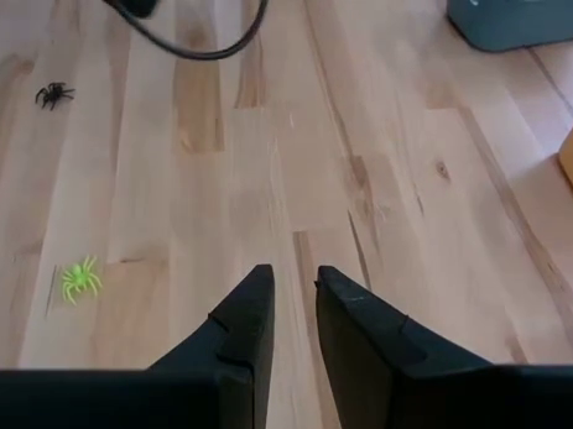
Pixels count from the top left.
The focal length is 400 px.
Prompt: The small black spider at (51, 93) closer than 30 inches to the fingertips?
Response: Yes.

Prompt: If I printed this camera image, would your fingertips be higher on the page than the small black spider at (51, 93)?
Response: No.

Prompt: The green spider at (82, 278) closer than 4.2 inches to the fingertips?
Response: No.

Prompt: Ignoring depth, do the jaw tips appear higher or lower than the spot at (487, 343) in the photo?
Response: Higher.

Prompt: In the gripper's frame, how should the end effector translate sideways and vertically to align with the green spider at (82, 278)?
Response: Left: 5.2 inches / down: 3.0 inches.

